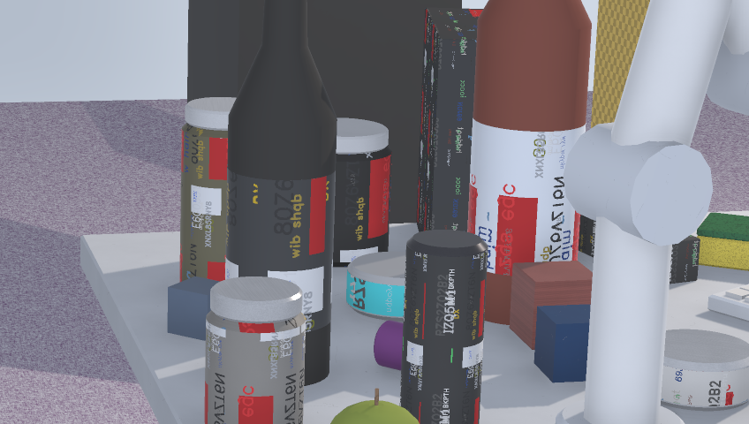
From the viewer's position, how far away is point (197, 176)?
1638mm

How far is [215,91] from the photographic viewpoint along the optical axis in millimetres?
3595

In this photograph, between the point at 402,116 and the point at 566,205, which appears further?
the point at 402,116

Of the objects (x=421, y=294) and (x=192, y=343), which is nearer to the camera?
(x=421, y=294)

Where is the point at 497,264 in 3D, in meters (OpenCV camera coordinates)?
(0.096, 0.041, 1.618)

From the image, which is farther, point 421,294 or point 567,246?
point 567,246

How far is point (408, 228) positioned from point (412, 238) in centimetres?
54.8

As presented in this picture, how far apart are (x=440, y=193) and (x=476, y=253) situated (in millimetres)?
407

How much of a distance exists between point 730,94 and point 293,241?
0.325 m

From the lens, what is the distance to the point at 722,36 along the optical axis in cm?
127.6

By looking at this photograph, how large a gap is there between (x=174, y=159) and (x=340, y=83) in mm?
1831

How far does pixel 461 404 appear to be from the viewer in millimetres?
1360

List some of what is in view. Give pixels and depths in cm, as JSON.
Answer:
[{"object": "cube", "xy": [563, 342], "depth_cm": 149.0}, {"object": "can", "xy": [705, 370], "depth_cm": 143.8}]

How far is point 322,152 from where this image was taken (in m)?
1.436

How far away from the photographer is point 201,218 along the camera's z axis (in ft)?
5.393

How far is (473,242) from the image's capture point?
1349 millimetres

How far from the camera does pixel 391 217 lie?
3.540m

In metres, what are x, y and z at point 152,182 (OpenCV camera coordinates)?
(-0.531, -0.071, 4.989)
